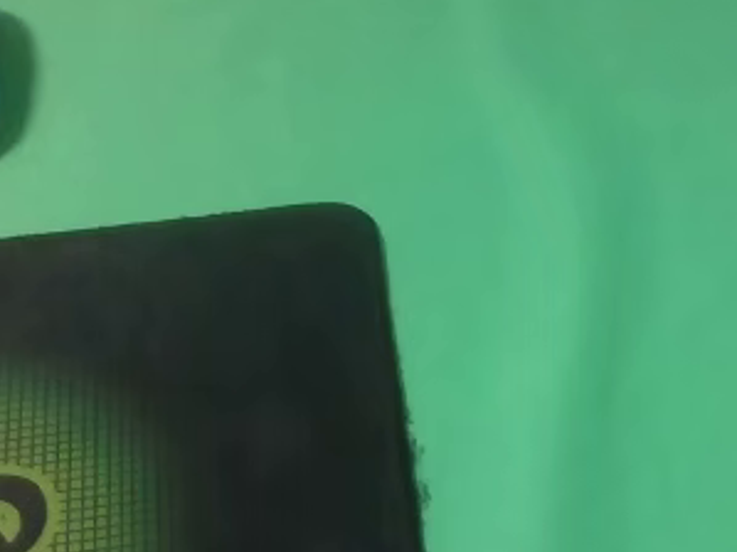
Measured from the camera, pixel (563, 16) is 59 cm away.
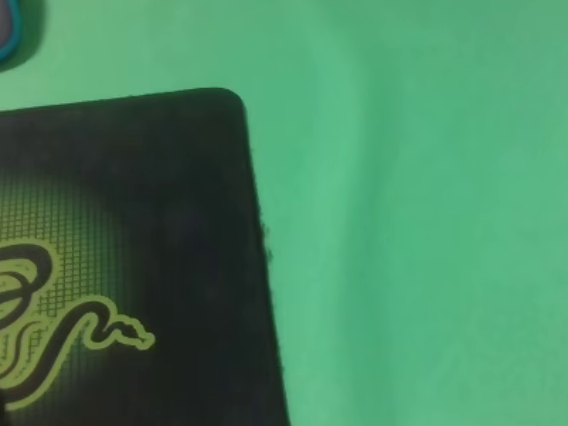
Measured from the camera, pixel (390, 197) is 46 cm away.
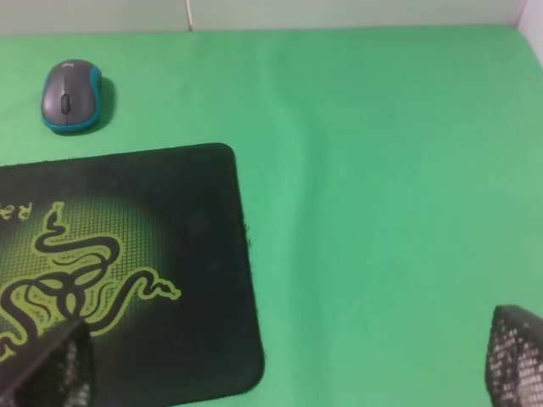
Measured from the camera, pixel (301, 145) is 51 cm away.
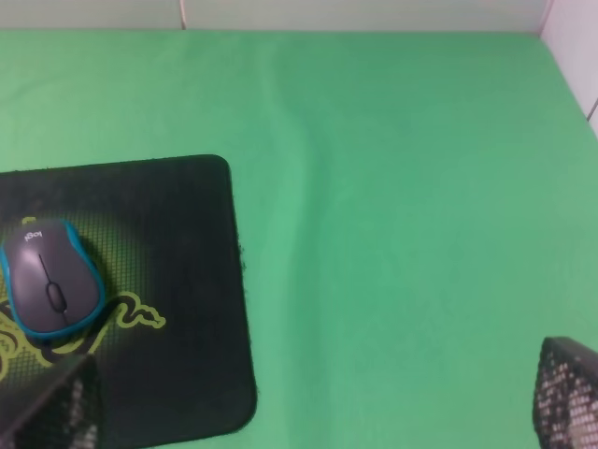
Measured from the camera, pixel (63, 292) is 38 cm away.
